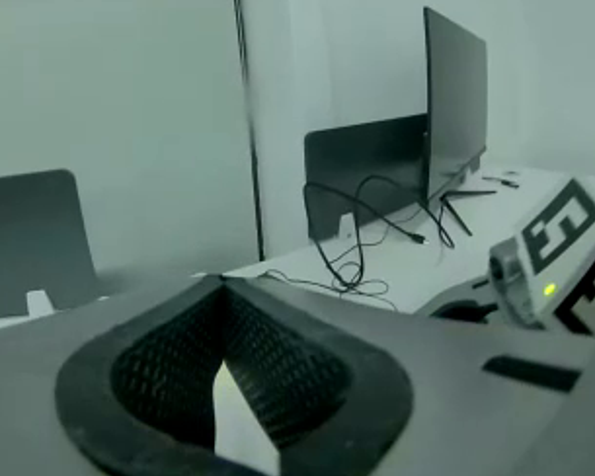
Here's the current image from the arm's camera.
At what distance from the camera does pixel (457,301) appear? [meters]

about 0.241 m

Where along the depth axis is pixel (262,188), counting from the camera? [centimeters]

about 84.0 cm

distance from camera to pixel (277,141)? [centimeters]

about 70.1 cm

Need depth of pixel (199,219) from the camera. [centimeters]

about 79.2 cm

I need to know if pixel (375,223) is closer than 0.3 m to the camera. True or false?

false

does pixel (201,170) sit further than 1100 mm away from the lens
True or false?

false

